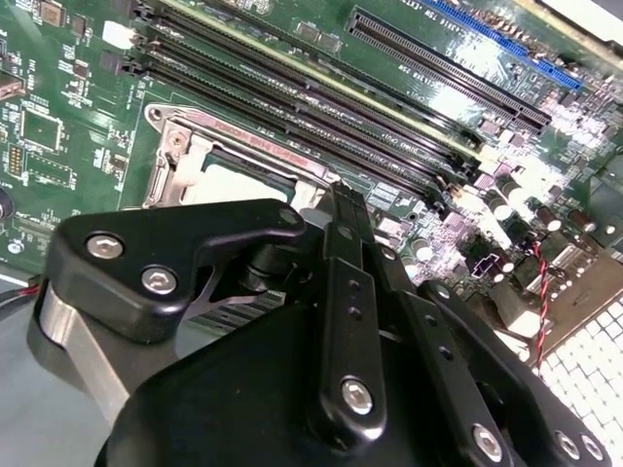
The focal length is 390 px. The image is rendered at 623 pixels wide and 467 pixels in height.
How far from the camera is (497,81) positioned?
0.15m

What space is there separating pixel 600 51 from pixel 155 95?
150mm

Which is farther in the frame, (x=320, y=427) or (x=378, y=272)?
(x=378, y=272)

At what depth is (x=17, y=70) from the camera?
0.15m

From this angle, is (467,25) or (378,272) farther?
(467,25)

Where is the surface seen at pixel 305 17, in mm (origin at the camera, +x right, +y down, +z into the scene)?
(-2, -79, 142)

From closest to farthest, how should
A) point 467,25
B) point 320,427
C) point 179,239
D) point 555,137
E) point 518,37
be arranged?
point 320,427 < point 179,239 < point 518,37 < point 467,25 < point 555,137

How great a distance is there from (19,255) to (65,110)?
94mm

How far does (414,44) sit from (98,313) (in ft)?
0.43

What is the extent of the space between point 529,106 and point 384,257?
0.294 feet

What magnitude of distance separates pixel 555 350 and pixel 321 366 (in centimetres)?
16.8

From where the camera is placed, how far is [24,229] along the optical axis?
0.648 feet

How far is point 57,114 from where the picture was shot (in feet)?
0.54

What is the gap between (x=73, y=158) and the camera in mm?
175

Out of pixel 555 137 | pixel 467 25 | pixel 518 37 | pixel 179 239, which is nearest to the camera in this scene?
pixel 179 239

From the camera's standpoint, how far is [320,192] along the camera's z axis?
17.6cm

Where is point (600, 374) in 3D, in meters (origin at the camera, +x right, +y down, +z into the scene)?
(0.123, 0.061, 0.162)

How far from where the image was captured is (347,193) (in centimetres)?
15.3

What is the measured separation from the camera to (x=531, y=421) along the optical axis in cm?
8.3

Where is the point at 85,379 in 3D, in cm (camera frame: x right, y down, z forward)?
(-4.2, 2.8, 7.2)

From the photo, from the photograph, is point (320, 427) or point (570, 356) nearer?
point (320, 427)

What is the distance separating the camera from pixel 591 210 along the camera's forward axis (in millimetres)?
184

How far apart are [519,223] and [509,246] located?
16 millimetres
